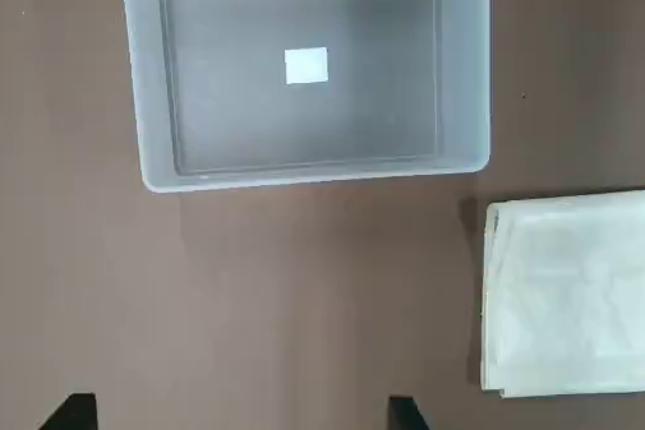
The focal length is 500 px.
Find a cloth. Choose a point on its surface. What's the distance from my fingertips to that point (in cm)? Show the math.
Where the fingertips would meet: at (245, 403), depth ≈ 15.6 cm
Cloth: at (580, 277), depth ≈ 57.1 cm
Forward = object depth - fingertip depth = 57.1 - 15.6 = 41.5 cm
Right of the fingertips ≈ 36.7 cm
Down from the fingertips ≈ -1.1 cm
Total distance = sqrt(forward^2 + right^2 + down^2) = sqrt(41.5^2 + 36.7^2 + (-1.1)^2) = 55.4 cm
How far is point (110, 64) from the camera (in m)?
0.540
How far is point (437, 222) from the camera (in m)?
0.568
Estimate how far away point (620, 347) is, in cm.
58.3
